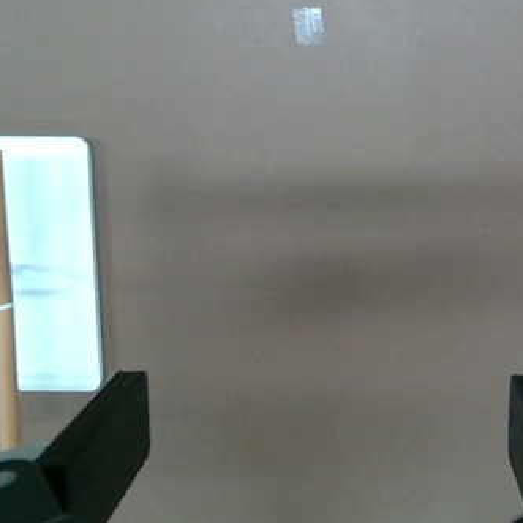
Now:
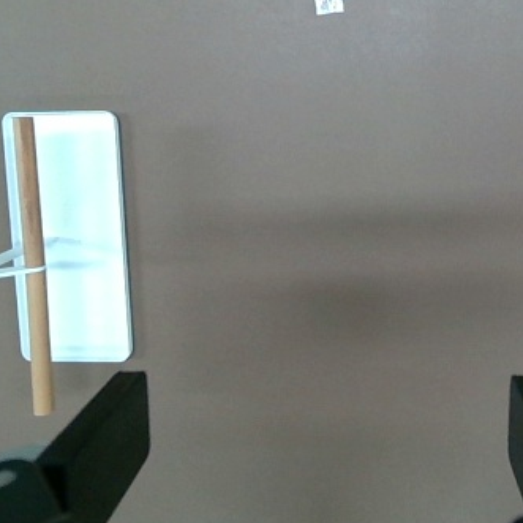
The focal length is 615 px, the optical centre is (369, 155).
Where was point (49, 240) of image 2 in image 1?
[17, 269]
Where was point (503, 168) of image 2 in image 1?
[481, 201]
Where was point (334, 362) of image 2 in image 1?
[309, 391]
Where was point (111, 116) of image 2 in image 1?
[83, 142]
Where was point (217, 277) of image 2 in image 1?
[191, 306]
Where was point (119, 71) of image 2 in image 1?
[91, 96]
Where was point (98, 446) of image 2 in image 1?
on the gripper
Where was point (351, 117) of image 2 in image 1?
[330, 148]
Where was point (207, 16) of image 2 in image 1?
[184, 42]
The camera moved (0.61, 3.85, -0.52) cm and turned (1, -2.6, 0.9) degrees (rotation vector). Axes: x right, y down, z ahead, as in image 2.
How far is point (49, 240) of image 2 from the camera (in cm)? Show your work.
In image 1: (17, 269)
Lens distortion: small
Corrected for the turn = (17, 269) rotated by (-1, 2.6, -0.9) degrees = (54, 282)
Parallax in y = 282 − 240 = 42 px
Pixels from centre = 282 − 155 = 127 px
Depth = (focal length × move down − pixels from centre × move ahead) / parallax = (615 × 3.85 − 127 × (-0.52)) / 42 = (2367.75 − (-66.04)) / 42 = 2433.79 / 42 = 57.9 cm
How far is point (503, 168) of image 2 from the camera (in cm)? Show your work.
In image 1: (481, 201)
Lens distortion: small
Corrected for the turn = (481, 201) rotated by (-1, 2.6, -0.9) degrees = (511, 210)
Parallax in y = 210 − 168 = 42 px
Pixels from centre = 210 − 155 = 55 px
Depth = (focal length × move down − pixels from centre × move ahead) / parallax = (615 × 3.85 − 55 × (-0.52)) / 42 = (2367.75 − (-28.6)) / 42 = 2396.35 / 42 = 57.1 cm
